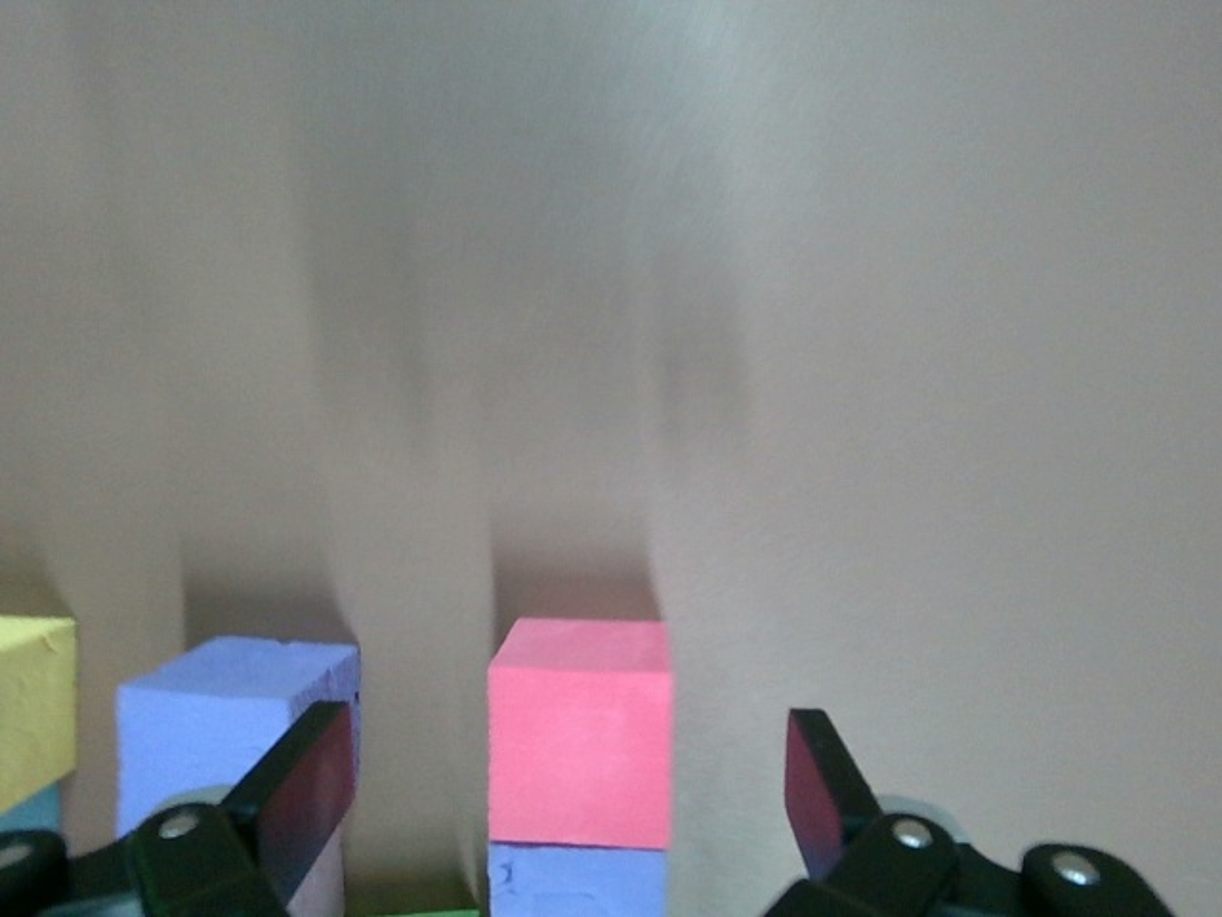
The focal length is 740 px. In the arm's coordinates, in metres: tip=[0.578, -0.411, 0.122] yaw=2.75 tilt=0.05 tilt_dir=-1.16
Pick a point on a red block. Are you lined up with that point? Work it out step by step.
Red block: pixel (579, 688)
Where the gripper would land: (602, 604)
Gap right in the image ≈ -0.005 m
Gap up in the image ≈ -0.012 m
Image right, in the arm's axes = (cos(yaw), sin(yaw)) = (cos(2.75), sin(2.75)) = (-0.924, 0.382)
Image up, in the arm's axes = (-sin(yaw), cos(yaw)) = (-0.382, -0.924)
Move = gap right * image right + gap up * image up = -0.005 * (-0.924, 0.382) + (-0.012) * (-0.382, -0.924) = (0.009, 0.009) m
Goal = tip + move = (0.578, -0.411) + (0.009, 0.009) = (0.587, -0.402) m
Distance to move = sqrt(0.009^2 + 0.009^2) = 0.013 m
Lined up (within 0.02 m)? 0.013 < 0.02, so yes
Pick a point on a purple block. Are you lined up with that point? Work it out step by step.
Purple block: pixel (201, 717)
Where the gripper would land: (602, 604)
Gap right in the image ≈ -0.130 m
Gap up in the image ≈ -0.023 m
Image right, in the arm's axes = (cos(yaw), sin(yaw)) = (cos(2.75), sin(2.75)) = (-0.924, 0.382)
Image up, in the arm's axes = (-sin(yaw), cos(yaw)) = (-0.382, -0.924)
Move = gap right * image right + gap up * image up = -0.130 * (-0.924, 0.382) + (-0.023) * (-0.382, -0.924) = (0.129, -0.028) m
Goal = tip + move = (0.578, -0.411) + (0.129, -0.028) = (0.707, -0.439) m
Distance to move = sqrt(0.129^2 + (-0.028)^2) = 0.132 m
Lined up (within 0.02 m)? 0.132 >= 0.02, so no
